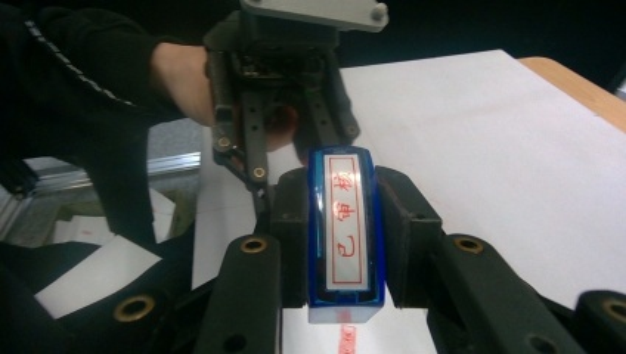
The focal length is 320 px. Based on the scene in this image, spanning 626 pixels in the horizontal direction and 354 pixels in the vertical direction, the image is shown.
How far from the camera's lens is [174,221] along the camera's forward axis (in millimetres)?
1110

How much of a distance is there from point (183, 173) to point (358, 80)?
3.355 ft

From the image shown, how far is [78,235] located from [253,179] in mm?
1181

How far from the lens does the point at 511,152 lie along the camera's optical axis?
0.362 metres

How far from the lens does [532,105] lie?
0.424 m

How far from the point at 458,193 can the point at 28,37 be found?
37.4 centimetres

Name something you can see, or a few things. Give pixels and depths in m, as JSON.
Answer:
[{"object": "blue stamp", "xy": [344, 227], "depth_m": 0.084}]

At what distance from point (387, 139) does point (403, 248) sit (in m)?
0.320

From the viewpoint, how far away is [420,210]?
0.076 m

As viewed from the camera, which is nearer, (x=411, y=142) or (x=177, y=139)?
(x=411, y=142)

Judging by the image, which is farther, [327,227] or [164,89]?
[164,89]

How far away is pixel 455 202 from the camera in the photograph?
12.31 inches

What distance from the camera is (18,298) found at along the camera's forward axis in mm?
219

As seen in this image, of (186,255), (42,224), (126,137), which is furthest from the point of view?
(42,224)

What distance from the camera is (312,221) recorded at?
85 mm

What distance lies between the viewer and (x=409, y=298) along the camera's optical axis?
0.078m

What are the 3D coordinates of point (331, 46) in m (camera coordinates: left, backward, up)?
(-0.009, -0.151, 0.061)

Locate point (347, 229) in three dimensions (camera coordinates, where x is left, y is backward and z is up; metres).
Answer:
(-0.009, -0.084, -0.014)
